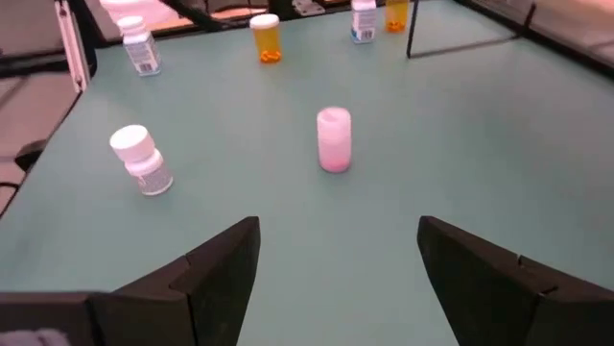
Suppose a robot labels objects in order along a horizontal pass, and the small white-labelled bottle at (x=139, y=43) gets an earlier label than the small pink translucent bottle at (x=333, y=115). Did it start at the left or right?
left

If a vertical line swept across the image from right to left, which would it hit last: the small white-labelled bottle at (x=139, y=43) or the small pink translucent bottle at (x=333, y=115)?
the small white-labelled bottle

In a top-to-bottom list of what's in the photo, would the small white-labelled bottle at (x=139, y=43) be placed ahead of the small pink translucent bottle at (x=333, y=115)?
yes

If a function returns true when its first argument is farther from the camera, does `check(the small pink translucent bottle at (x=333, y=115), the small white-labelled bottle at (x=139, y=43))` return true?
no

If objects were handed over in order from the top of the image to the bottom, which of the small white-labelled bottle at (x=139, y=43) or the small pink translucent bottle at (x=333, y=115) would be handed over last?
the small pink translucent bottle

